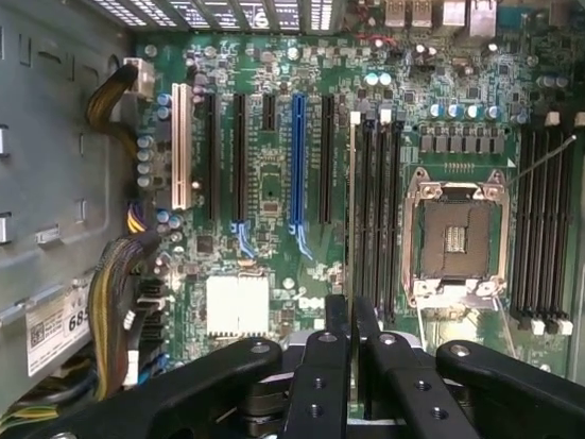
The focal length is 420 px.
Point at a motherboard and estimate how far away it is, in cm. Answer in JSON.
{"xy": [371, 161], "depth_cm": 29.6}
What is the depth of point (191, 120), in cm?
29.3
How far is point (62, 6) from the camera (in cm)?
21.7
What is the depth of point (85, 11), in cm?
23.8
